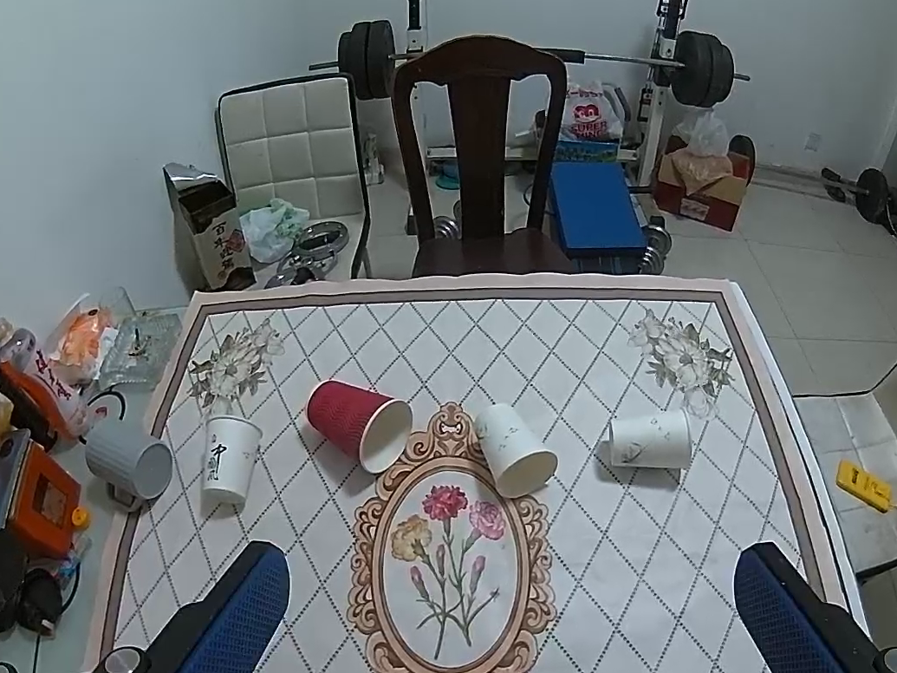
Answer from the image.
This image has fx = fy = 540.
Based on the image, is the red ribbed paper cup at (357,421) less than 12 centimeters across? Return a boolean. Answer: True
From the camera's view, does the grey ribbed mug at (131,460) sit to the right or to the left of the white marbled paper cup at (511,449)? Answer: left
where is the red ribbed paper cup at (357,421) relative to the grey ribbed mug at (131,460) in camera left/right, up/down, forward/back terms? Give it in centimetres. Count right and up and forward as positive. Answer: (29.1, 4.9, 4.4)
